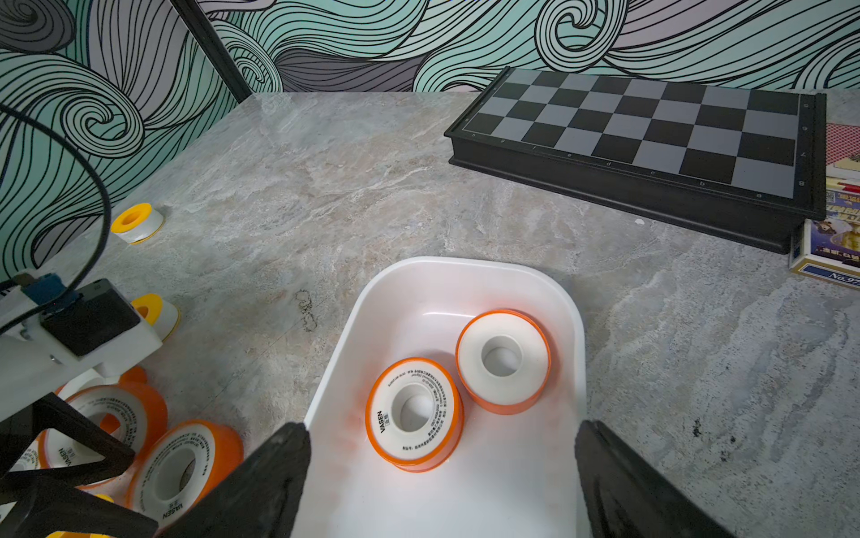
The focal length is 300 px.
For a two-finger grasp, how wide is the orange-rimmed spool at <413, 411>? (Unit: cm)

Looks like 7.2 centimetres.

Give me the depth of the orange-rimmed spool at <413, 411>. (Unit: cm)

23.1 centimetres from the camera.

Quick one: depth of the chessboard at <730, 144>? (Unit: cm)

It's 29.4 centimetres away.

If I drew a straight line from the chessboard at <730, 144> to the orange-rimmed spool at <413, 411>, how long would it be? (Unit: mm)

My estimate is 377 millimetres.

